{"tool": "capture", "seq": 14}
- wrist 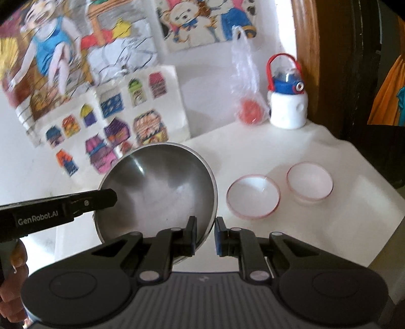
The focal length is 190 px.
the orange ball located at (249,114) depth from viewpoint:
17.9 inches.
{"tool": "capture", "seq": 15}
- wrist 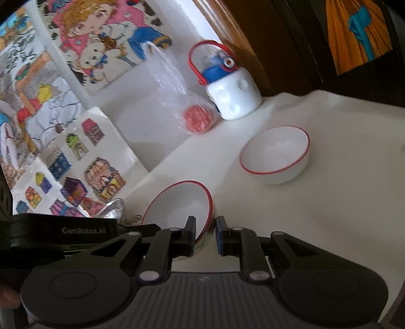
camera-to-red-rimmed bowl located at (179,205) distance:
7.2 inches.
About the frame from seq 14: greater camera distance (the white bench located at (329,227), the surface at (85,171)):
The surface at (85,171).
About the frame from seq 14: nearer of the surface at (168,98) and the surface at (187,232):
The surface at (187,232).
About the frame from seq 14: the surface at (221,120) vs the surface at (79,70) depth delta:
8.9 inches.
